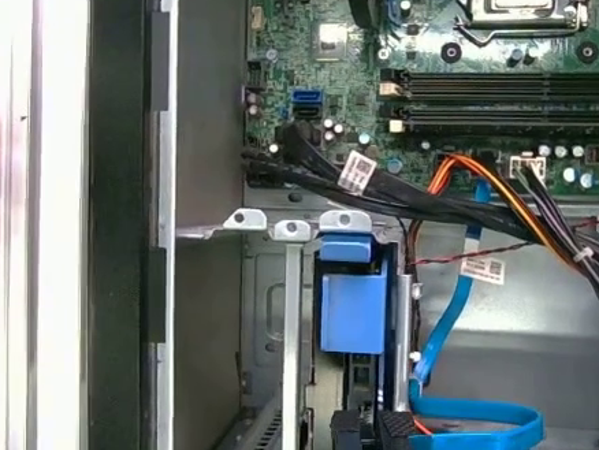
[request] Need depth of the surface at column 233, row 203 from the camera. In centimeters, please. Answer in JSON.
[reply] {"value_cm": 31.4}
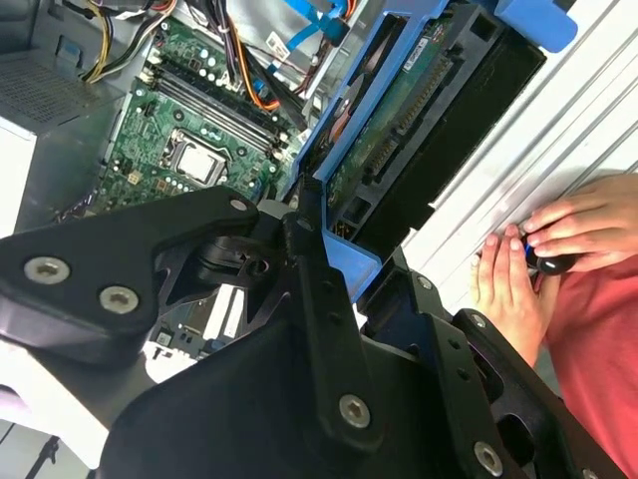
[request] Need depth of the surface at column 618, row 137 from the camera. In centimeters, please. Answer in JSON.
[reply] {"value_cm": 43.7}
